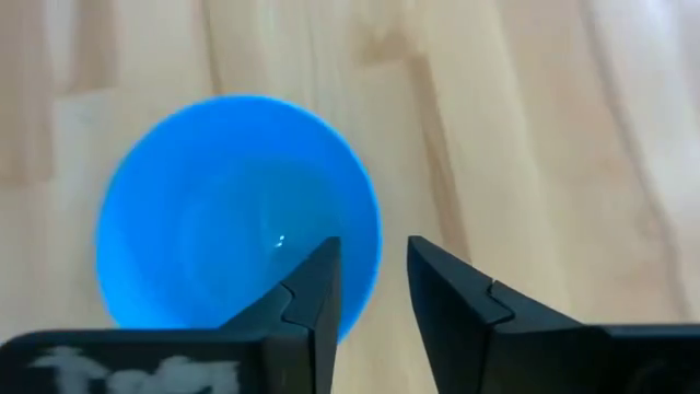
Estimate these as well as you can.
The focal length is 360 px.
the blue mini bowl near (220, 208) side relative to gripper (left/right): left
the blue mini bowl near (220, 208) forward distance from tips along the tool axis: 8 cm
